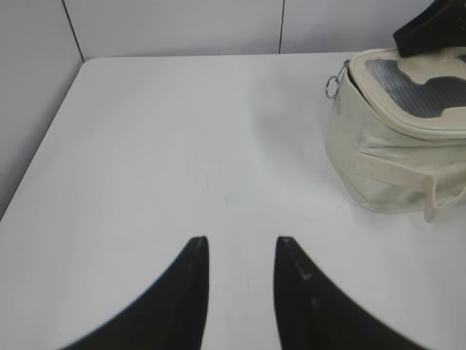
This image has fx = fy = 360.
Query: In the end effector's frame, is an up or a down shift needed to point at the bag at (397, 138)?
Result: down
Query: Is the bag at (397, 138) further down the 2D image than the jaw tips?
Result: no
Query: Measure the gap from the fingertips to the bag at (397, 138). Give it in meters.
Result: roughly 0.308 m
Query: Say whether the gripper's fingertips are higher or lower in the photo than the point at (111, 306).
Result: higher
